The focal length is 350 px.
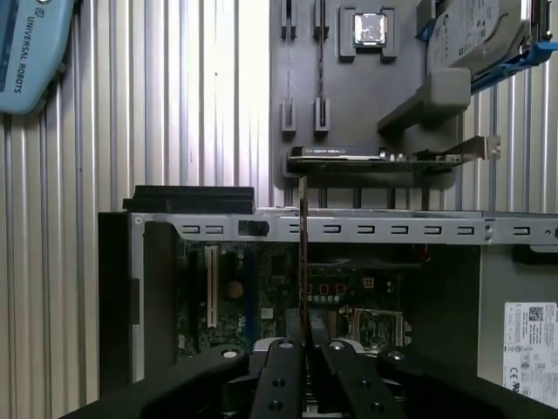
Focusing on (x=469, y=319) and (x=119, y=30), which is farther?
(x=119, y=30)

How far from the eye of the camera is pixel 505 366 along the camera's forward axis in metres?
0.243

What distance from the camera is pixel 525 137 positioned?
1.295 feet

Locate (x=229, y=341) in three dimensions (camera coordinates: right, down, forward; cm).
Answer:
(-5.5, 14.2, 38.0)

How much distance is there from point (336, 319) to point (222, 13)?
0.365m

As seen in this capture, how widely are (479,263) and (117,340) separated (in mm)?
253

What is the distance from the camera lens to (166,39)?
38.5cm

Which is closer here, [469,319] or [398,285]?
[469,319]

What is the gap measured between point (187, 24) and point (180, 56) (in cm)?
3.6

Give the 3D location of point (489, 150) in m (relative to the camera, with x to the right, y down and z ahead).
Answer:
(0.166, -0.050, 0.270)

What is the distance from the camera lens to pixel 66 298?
0.394m

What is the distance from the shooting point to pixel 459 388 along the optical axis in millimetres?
89

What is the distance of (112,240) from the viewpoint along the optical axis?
0.222 m

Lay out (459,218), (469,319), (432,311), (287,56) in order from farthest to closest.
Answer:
(287,56) → (432,311) → (469,319) → (459,218)

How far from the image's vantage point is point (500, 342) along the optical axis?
9.55 inches

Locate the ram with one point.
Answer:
[302,253]

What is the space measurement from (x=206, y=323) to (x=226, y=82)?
10.62 inches

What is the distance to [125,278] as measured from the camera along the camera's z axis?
8.81 inches
